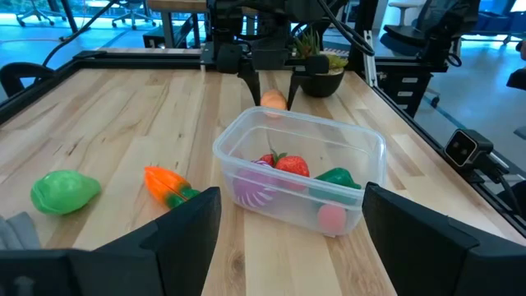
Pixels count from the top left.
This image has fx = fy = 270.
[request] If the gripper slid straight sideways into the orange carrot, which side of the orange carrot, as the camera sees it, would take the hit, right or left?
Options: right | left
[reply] right
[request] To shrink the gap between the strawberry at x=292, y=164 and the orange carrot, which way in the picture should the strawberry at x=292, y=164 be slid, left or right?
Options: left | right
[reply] left
